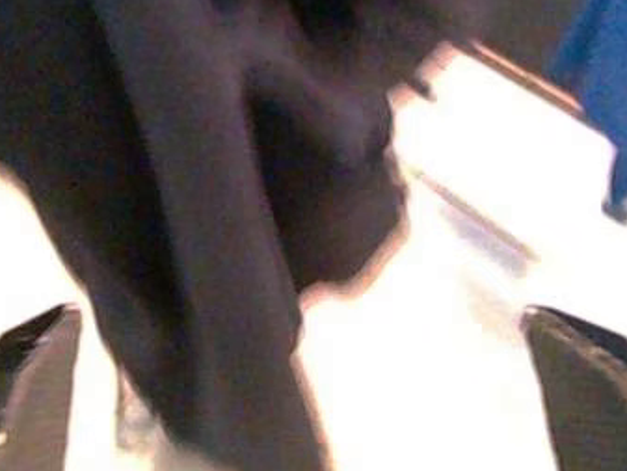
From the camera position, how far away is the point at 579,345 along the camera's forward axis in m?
0.10

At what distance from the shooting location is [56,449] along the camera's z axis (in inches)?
3.65

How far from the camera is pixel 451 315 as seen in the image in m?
1.00

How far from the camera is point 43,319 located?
109mm
